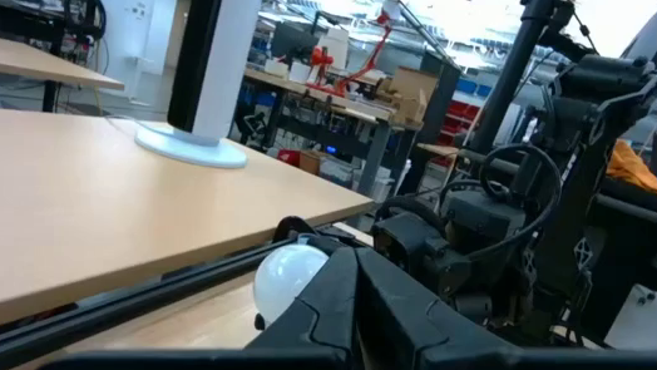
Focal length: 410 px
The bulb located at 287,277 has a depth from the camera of 27 cm.
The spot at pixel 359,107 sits 260 cm from the camera.
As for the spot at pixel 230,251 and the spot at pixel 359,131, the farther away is the spot at pixel 359,131.
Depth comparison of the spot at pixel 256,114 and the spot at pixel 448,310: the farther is the spot at pixel 256,114.
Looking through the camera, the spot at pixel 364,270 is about 9 cm away.
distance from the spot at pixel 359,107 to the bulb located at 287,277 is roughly 241 cm
